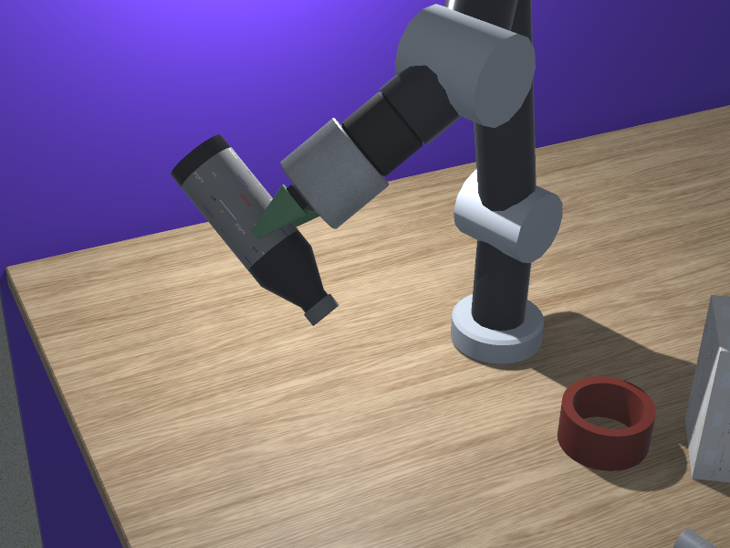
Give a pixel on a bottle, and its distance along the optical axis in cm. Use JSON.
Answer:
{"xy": [236, 220], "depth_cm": 109.6}

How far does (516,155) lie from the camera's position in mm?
1331

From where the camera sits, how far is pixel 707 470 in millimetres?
1314

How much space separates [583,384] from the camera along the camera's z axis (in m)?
1.37

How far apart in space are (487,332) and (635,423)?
20.1 centimetres

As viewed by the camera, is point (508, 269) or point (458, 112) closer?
point (458, 112)

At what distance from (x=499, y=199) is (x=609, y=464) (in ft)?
1.00

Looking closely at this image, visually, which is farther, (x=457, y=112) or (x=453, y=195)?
(x=453, y=195)

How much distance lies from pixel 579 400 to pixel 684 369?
0.567 ft

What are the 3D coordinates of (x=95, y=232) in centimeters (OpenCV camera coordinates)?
(-35.2, -5.4, 165.6)

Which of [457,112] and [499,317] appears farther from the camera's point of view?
[499,317]

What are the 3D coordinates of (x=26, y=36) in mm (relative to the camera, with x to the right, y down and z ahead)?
(-394, -276, 1479)

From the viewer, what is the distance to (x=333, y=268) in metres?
1.64

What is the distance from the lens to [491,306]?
145.8 centimetres

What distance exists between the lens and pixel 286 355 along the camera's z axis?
1.48 meters

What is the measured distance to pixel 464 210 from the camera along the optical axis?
1411mm

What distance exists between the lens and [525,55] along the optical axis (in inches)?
42.62

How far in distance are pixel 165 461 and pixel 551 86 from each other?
86.8cm
